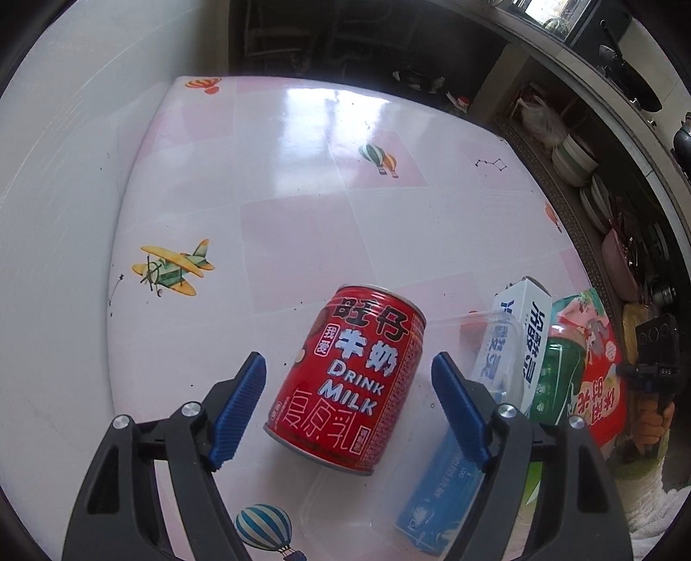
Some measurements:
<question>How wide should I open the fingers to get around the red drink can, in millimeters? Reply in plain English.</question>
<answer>Approximately 57 mm.</answer>
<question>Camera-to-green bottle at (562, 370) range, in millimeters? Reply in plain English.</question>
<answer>Estimated at 140 mm.</answer>
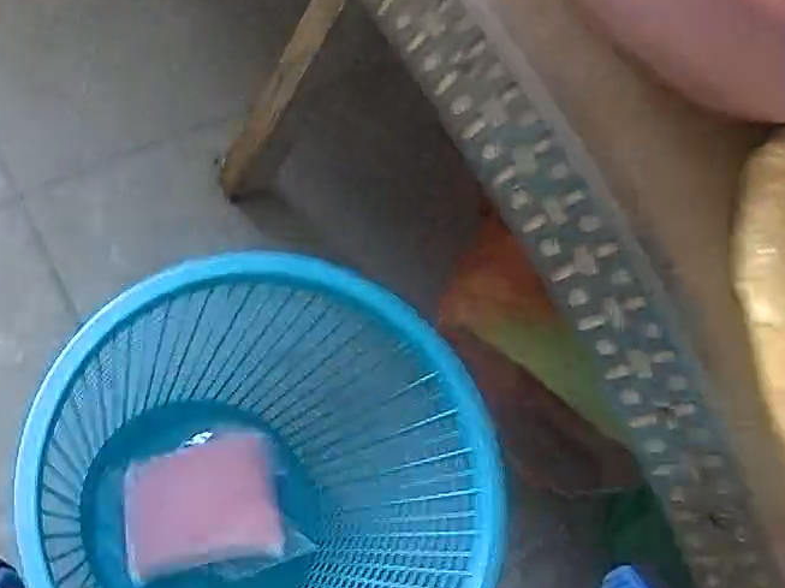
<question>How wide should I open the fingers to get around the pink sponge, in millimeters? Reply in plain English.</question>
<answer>Approximately 103 mm.</answer>
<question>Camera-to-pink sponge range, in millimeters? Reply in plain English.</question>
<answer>Estimated at 485 mm.</answer>
